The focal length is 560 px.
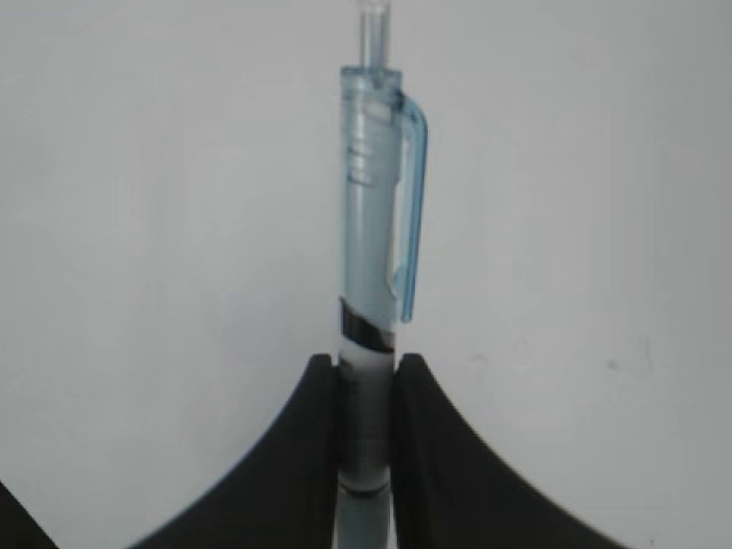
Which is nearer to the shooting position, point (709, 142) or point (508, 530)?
point (508, 530)

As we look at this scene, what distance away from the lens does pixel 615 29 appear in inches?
11.10

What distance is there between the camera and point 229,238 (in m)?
0.258

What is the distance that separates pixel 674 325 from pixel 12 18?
341 millimetres

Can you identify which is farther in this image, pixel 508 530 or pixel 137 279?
pixel 137 279

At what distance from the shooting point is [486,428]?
10.17 inches

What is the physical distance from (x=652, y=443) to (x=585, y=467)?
34 millimetres

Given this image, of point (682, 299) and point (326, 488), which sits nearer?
point (326, 488)

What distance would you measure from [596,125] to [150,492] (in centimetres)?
26.6

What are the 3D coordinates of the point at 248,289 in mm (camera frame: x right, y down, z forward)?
(-54, 17, 256)

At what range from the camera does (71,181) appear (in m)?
0.255

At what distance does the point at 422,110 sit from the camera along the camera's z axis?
0.884 feet

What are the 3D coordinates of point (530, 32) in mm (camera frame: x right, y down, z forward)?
(80, -108, 278)

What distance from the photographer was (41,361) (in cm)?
24.7

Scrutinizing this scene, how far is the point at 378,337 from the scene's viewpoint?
106mm

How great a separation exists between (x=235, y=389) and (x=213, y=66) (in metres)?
0.149

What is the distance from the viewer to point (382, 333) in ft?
0.349

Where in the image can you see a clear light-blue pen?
[372, 228]
